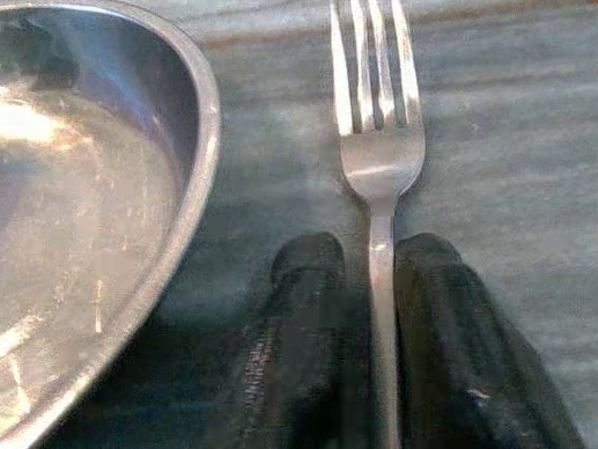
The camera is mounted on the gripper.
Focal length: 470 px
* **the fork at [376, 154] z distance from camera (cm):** 12
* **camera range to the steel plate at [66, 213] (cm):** 12
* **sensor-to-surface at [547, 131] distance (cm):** 12
